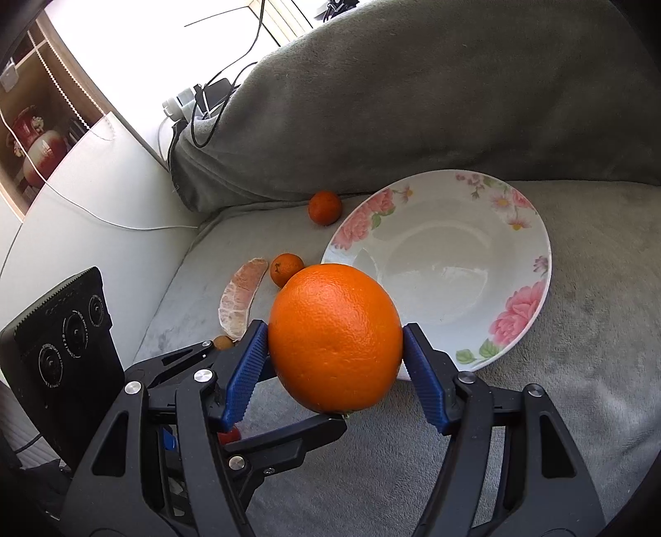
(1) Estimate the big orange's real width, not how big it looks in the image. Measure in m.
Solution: 0.06 metres.
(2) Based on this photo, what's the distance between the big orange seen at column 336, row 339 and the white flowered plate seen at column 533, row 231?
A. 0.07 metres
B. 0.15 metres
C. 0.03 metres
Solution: B. 0.15 metres
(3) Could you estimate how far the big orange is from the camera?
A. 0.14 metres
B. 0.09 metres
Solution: B. 0.09 metres
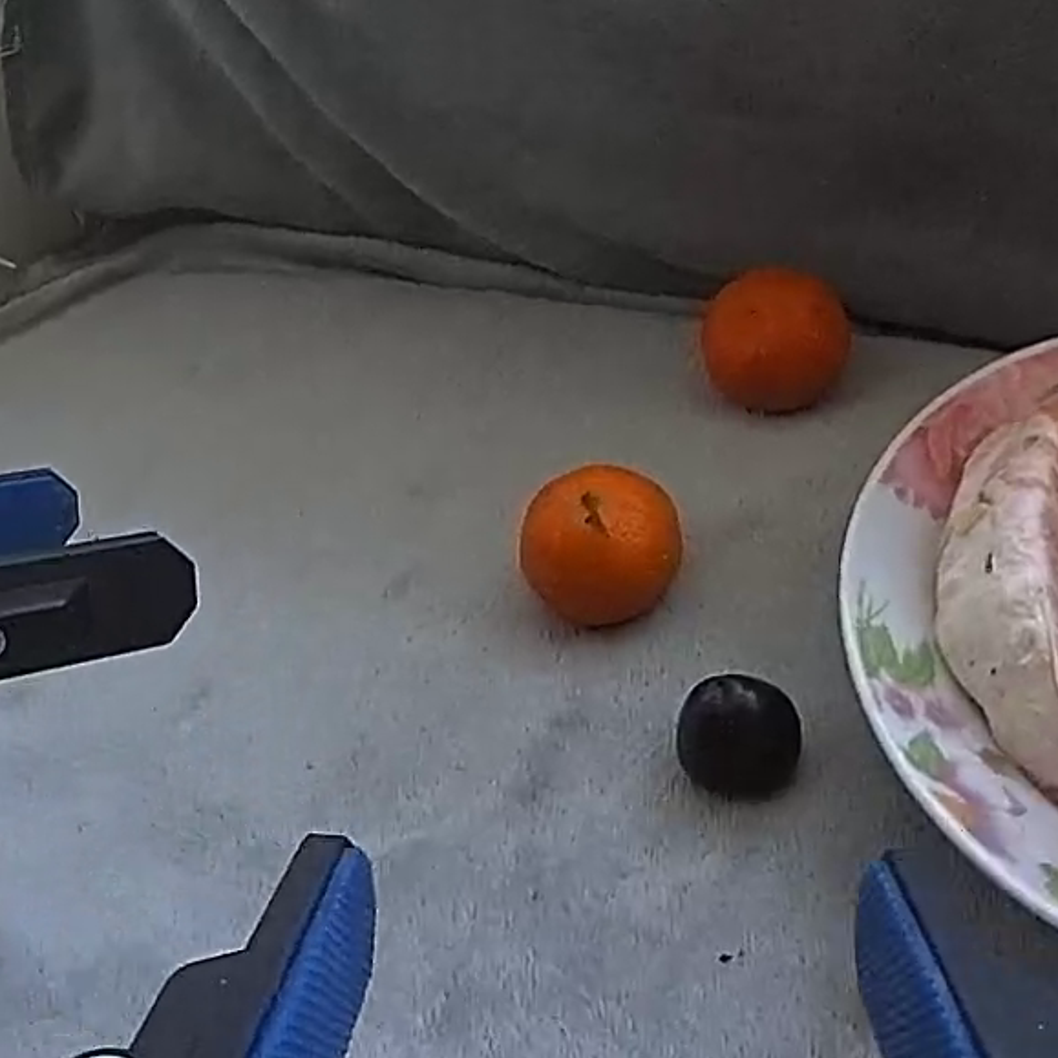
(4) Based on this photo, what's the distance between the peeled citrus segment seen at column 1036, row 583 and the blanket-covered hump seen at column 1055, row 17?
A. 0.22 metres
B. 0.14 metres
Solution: B. 0.14 metres
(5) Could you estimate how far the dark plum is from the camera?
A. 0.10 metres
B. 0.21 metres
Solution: B. 0.21 metres
